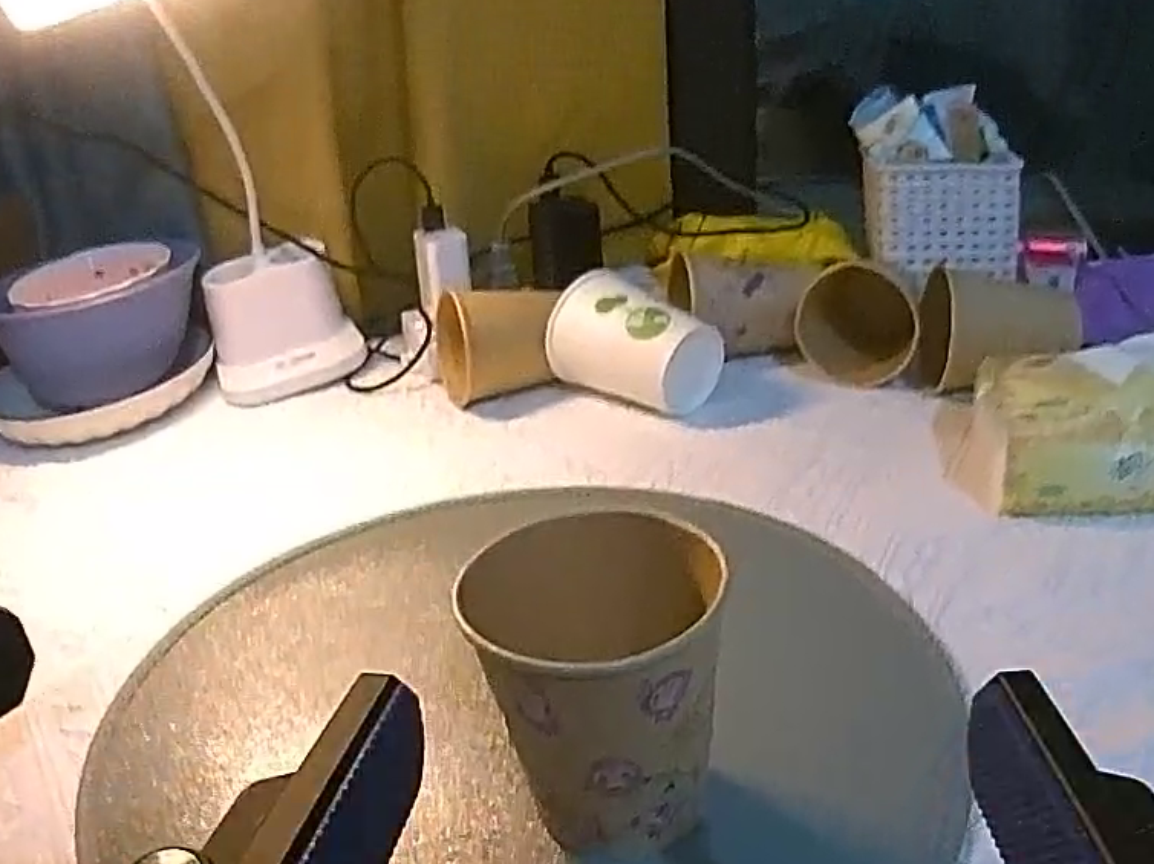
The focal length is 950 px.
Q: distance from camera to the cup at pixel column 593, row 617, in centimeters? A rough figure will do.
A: approx. 27 cm
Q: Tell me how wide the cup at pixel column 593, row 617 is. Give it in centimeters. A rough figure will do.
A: approx. 6 cm
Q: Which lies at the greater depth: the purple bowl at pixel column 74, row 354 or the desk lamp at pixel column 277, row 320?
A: the desk lamp
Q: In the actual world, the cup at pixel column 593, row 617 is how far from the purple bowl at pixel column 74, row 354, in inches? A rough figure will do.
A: approx. 17 in
